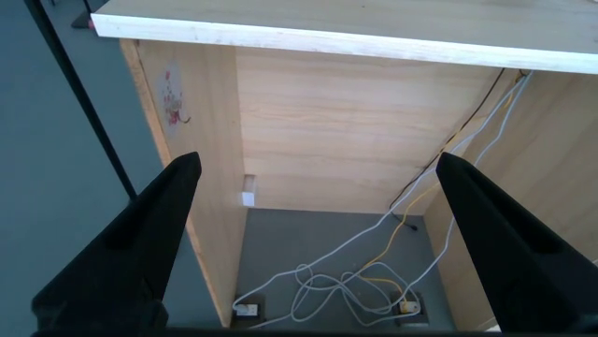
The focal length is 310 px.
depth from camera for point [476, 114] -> approximately 92.9 cm
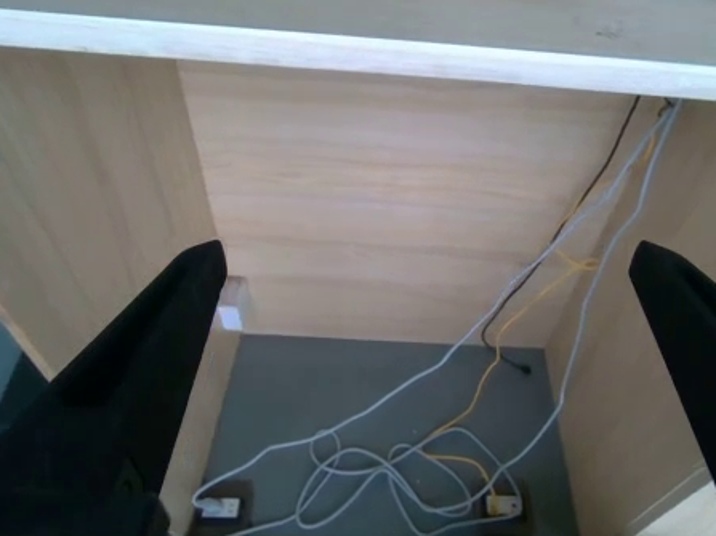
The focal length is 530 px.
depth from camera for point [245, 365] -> approximately 126.5 cm
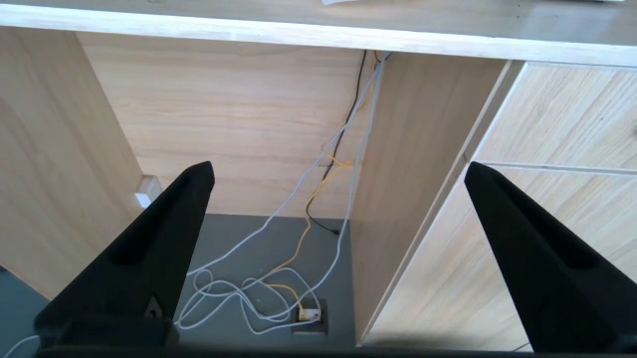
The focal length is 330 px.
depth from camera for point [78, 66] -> approximately 82.6 cm
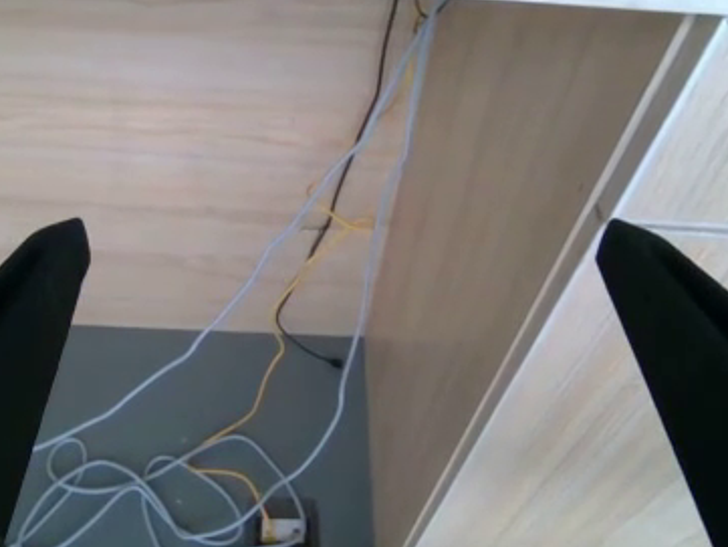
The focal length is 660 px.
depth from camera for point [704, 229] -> approximately 39.3 cm
